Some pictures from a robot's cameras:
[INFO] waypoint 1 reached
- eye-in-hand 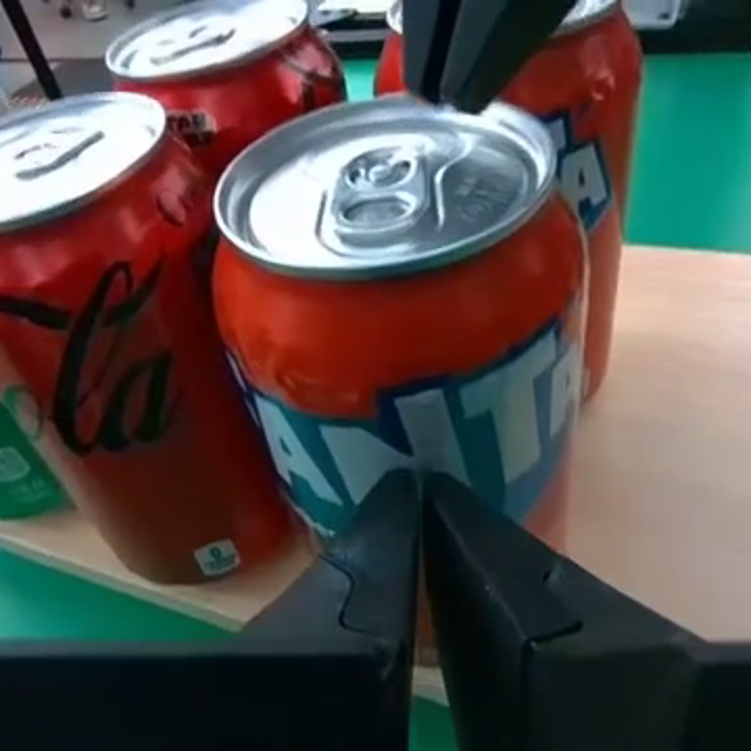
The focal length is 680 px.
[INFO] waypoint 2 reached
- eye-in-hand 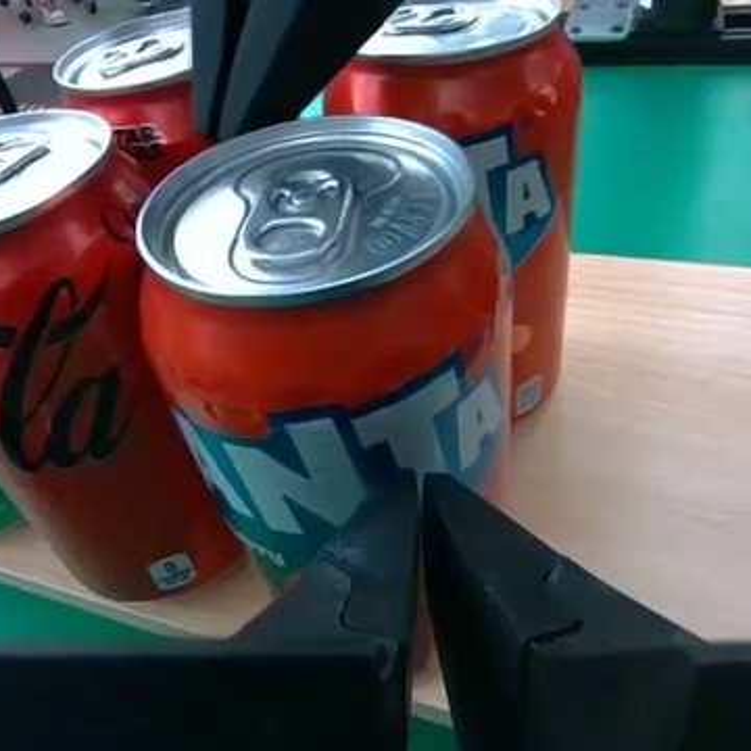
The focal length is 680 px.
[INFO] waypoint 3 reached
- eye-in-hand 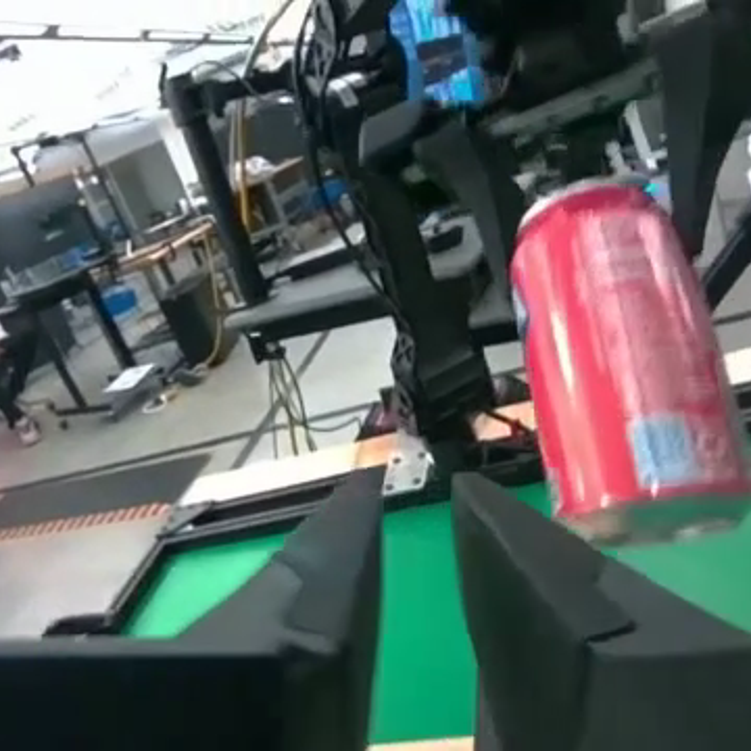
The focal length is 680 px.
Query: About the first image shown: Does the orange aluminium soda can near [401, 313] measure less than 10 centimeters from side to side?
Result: Yes.
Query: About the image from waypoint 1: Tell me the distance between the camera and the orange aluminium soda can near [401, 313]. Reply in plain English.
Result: The orange aluminium soda can near [401, 313] appears at a camera distance of 9 centimeters.
